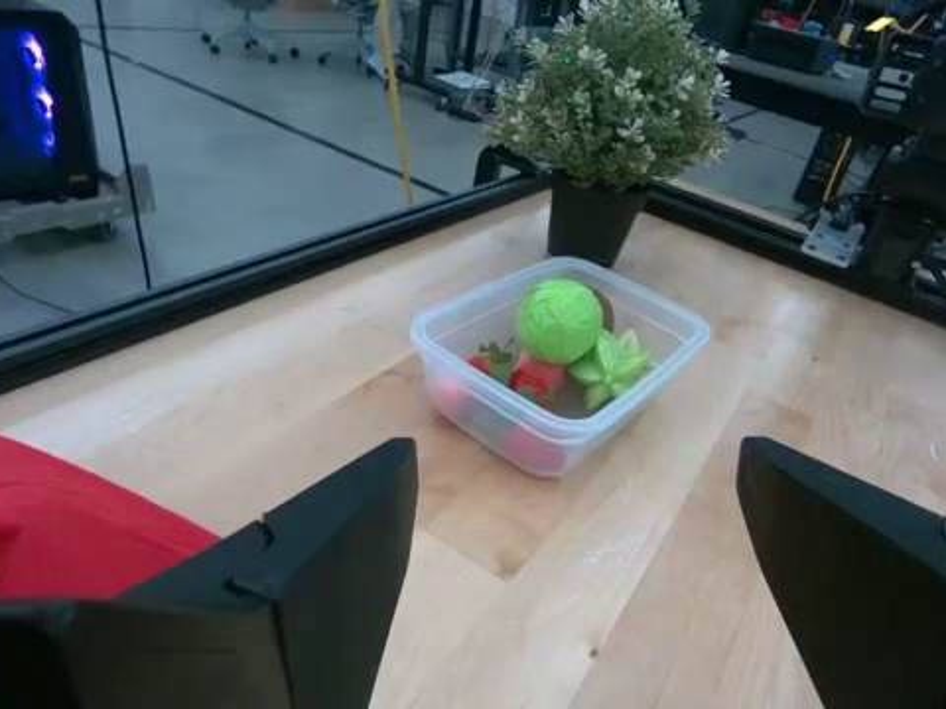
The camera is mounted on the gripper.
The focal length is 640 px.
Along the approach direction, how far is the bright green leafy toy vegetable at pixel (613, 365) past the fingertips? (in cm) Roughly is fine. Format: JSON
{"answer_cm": 24}
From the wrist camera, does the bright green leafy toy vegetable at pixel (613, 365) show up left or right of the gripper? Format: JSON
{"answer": "right"}
